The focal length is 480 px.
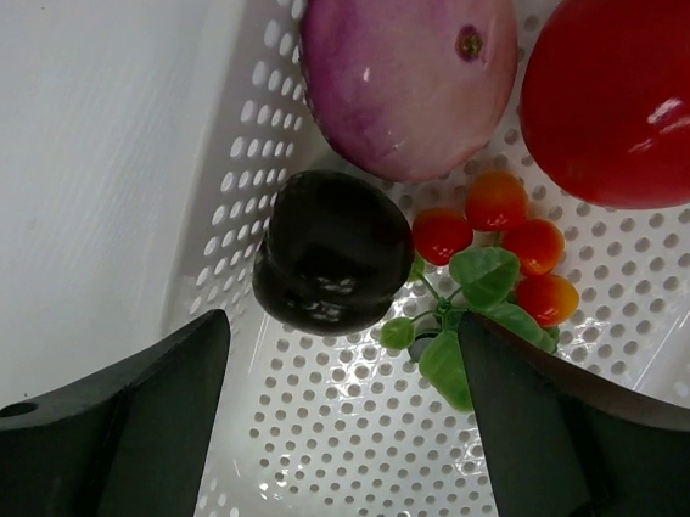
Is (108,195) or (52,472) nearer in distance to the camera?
(52,472)

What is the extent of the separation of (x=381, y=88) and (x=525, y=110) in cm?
5.6

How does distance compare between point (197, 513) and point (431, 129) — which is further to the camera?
point (197, 513)

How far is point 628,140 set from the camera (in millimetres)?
135

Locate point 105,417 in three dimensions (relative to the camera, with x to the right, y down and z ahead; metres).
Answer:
(-0.038, 0.025, 0.075)

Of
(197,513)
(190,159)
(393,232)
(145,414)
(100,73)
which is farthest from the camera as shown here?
(197,513)

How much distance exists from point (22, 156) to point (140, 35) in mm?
83

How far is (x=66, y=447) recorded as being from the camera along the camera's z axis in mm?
64

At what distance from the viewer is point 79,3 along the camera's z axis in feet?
0.660

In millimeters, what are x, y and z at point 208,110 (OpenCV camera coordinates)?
(-36, -39, 127)

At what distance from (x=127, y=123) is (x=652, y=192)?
0.691 ft

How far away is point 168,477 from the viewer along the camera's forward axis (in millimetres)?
99

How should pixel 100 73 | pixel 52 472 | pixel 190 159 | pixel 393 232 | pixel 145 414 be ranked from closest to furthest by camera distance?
pixel 52 472 < pixel 145 414 < pixel 190 159 < pixel 393 232 < pixel 100 73

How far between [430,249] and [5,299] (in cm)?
22.2

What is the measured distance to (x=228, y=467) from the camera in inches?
10.45

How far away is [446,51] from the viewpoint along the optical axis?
135 mm

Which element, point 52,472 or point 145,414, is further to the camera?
point 145,414

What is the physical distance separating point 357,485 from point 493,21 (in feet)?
0.787

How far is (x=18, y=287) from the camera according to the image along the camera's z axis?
0.809 ft

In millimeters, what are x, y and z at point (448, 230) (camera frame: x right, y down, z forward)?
(43, -12, 196)

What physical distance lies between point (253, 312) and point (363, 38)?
0.141 metres

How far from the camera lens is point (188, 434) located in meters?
0.112

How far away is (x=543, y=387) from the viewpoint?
0.287 feet
